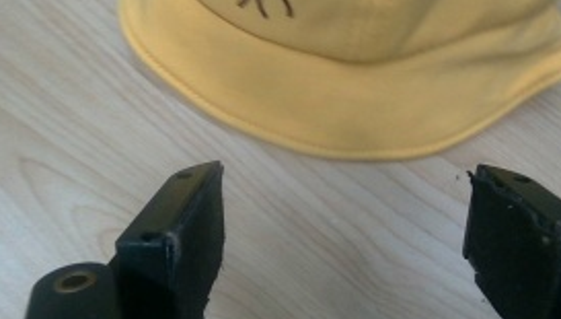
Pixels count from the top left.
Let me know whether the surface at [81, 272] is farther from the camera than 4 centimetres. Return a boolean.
True

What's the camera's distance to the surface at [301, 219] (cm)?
18.3 centimetres

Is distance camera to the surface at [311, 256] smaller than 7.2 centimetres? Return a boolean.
False

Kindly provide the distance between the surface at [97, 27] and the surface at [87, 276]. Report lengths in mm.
170 millimetres

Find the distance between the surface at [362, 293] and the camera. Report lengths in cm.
17.3 centimetres

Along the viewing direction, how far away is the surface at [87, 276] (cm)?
6.9 centimetres

